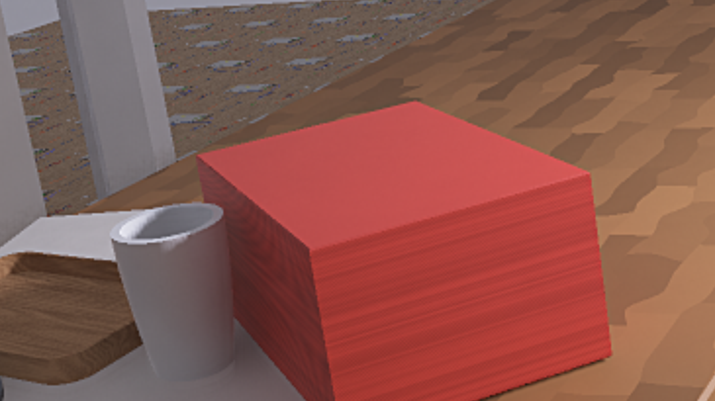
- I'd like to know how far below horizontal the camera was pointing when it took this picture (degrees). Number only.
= 18
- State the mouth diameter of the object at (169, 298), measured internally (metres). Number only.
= 0.045
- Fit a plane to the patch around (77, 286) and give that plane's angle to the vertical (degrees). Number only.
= 88
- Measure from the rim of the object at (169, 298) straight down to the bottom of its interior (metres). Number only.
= 0.071
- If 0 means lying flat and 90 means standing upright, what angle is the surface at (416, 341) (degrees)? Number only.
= 90
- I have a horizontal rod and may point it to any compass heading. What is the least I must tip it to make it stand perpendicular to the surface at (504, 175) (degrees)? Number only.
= 90
